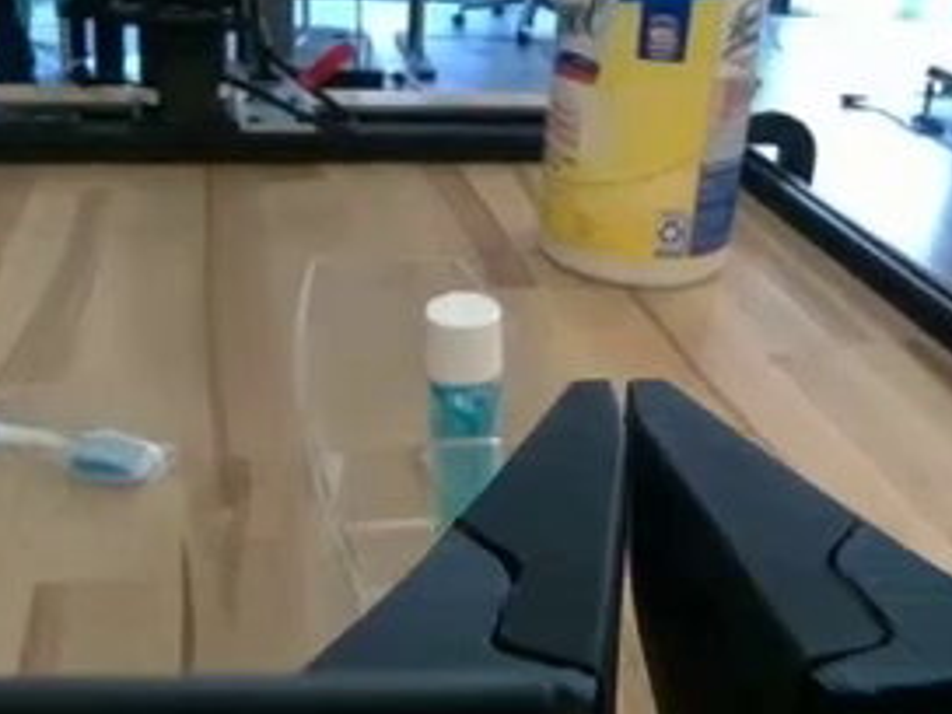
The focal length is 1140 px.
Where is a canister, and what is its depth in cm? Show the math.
Pixel: (652, 117)
Edges: (554, 57), (759, 83)
Span in pixels = √((759 − 554)² + (83 − 57)²) = 207 px
Physical span ≈ 10.4 cm
Depth = focal length × physical span / span in pixels = 1140 × 10.4 / 207 = 57.3 cm
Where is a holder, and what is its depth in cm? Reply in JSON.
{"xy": [449, 460], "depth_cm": 35.1}
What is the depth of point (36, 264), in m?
0.555
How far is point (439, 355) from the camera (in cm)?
34.4
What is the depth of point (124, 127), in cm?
70.3
